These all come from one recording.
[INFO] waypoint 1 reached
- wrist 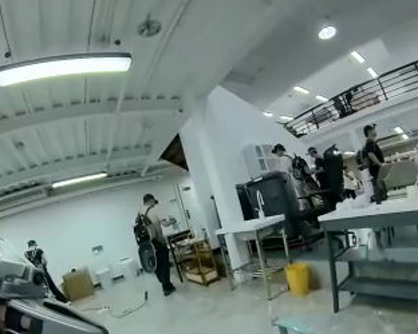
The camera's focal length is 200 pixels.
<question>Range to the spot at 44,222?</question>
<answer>3.95 metres</answer>
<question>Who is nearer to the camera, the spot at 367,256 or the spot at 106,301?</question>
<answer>The spot at 367,256</answer>
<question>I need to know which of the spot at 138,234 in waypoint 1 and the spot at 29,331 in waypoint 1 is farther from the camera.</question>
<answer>The spot at 138,234 in waypoint 1</answer>
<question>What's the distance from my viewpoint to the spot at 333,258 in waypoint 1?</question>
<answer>1.25 metres</answer>
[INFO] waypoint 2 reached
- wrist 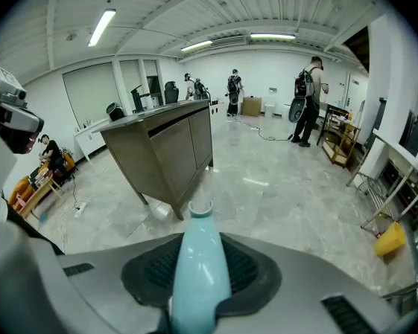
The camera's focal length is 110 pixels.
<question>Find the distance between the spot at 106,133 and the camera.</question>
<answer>0.50 metres</answer>
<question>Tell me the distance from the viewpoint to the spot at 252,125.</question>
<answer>2.74 metres</answer>
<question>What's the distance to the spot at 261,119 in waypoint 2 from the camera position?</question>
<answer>3.29 metres</answer>
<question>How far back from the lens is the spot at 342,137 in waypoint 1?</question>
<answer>6.73 metres</answer>
